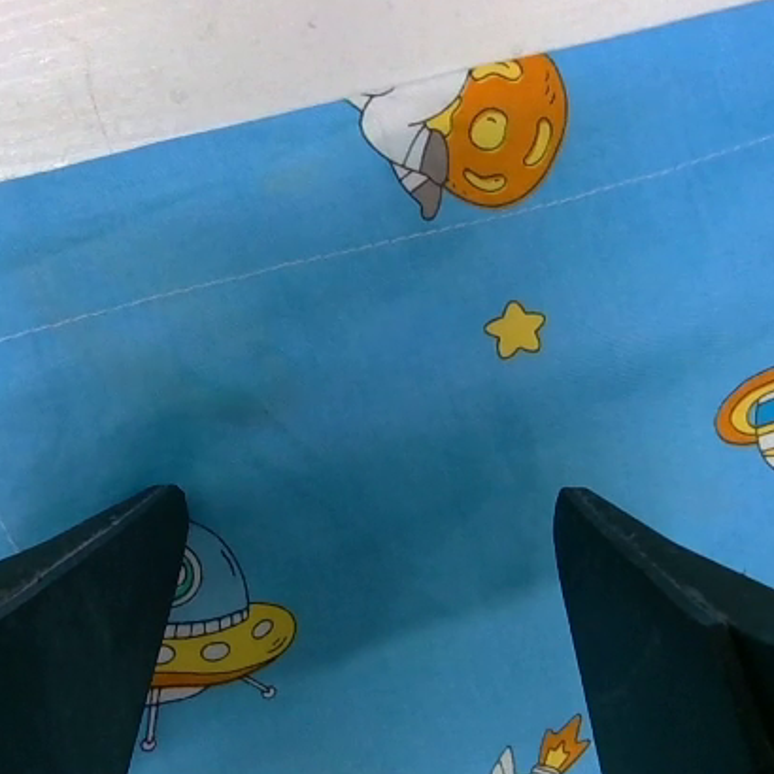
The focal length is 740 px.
Prompt: How big is the sideways gap from the hand to the cloth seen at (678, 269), and which way? Report lengths in cm. Use signs: + is left.
Response: -7.0

Prompt: How far ahead of the fingertips is the cloth, measured along the gripper's pointing direction? Report lengths in cm.
Response: 5.2

